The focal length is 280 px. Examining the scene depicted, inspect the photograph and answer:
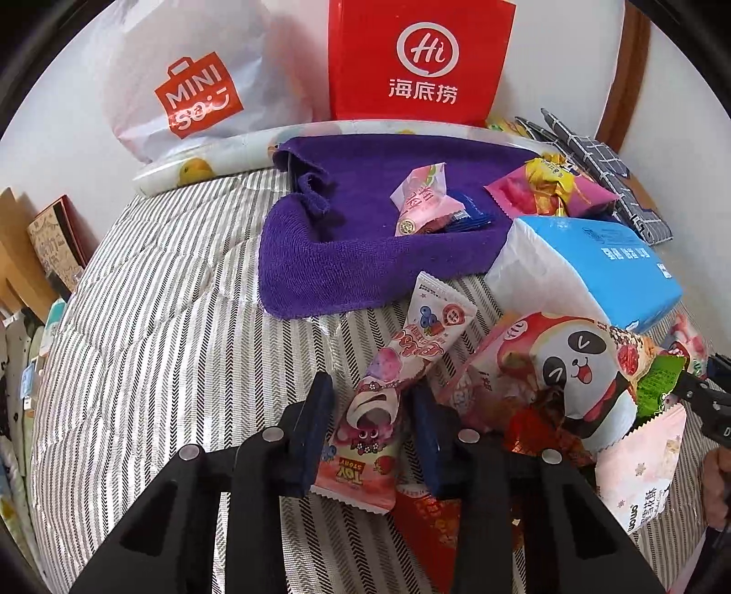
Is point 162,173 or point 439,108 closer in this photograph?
point 162,173

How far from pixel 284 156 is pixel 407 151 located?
13.8 centimetres

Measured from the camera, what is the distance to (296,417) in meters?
0.088

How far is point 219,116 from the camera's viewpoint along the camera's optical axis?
22.5 centimetres

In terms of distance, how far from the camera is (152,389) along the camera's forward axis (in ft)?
0.371

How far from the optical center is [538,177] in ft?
0.641

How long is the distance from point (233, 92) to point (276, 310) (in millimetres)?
265

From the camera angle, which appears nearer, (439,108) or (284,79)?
(284,79)

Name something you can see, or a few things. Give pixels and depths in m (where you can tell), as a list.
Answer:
- pink Toy Story snack packet [365,438]: 0.097 m
- purple towel [346,255]: 0.133 m
- panda packet [580,370]: 0.073 m
- white Miniso bag [192,87]
- red paper bag [418,60]

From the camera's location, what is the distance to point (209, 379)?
0.123 metres

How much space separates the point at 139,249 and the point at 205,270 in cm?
9.9

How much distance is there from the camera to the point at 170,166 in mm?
227

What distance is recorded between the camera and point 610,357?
71 millimetres

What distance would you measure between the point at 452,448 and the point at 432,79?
15.85 inches

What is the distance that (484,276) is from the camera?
17.8 cm

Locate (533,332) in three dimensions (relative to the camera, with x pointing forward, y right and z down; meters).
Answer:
(0.092, 0.060, 0.008)

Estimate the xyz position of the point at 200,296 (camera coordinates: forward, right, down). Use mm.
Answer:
(159, -111, -9)

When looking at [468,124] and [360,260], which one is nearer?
[360,260]
